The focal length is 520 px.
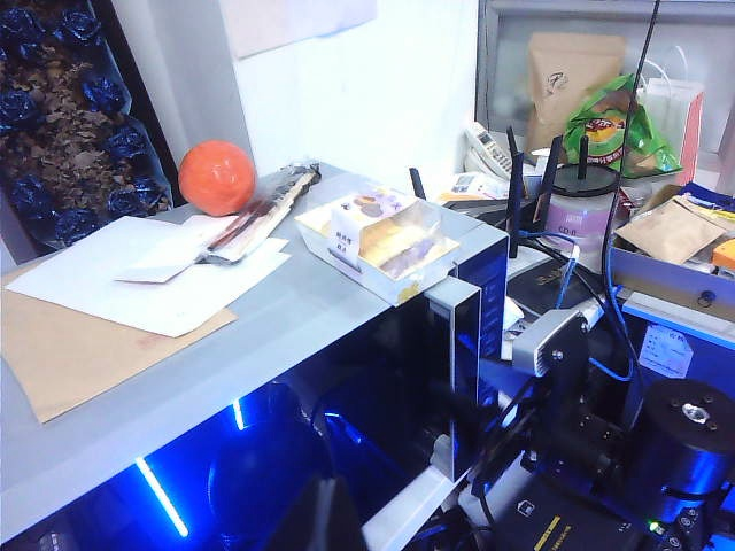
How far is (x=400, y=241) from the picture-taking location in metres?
0.423

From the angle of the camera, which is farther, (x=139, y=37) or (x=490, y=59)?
(x=490, y=59)

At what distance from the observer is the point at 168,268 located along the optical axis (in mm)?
472

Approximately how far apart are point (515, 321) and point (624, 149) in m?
0.432

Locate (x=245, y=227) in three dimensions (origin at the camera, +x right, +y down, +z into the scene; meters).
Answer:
(-0.133, -0.049, 0.526)

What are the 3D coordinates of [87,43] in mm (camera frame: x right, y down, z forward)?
(-368, -297, 666)

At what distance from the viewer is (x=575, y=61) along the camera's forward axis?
1.073 meters

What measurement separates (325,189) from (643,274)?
523 mm

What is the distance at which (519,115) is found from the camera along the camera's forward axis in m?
1.311

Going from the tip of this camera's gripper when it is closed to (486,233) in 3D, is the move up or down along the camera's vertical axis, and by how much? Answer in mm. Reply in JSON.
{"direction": "up", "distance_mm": 79}

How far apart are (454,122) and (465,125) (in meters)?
0.048

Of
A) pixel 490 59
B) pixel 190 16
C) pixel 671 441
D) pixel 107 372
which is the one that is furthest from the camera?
pixel 490 59

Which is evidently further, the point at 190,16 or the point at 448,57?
the point at 448,57

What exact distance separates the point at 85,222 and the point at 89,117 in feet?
0.447

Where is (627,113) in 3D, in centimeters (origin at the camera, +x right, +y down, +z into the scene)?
(45.6, -29.8, 95.6)

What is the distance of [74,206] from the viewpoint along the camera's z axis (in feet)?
2.184

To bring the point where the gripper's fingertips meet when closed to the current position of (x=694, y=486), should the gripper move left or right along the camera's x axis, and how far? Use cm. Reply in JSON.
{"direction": "right", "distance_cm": 19.9}

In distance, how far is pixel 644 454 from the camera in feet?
1.082

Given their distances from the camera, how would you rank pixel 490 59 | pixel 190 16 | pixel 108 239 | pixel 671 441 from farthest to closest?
pixel 490 59
pixel 190 16
pixel 108 239
pixel 671 441

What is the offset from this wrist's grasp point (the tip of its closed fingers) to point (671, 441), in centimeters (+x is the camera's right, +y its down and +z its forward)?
(18.2, 5.9, 21.3)

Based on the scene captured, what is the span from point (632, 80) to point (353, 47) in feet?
1.728

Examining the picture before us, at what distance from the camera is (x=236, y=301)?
428 millimetres

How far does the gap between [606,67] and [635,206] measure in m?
0.280

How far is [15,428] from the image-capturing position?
0.328 meters

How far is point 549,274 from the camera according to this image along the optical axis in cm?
83.7

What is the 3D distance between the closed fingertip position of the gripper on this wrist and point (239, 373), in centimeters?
27.9
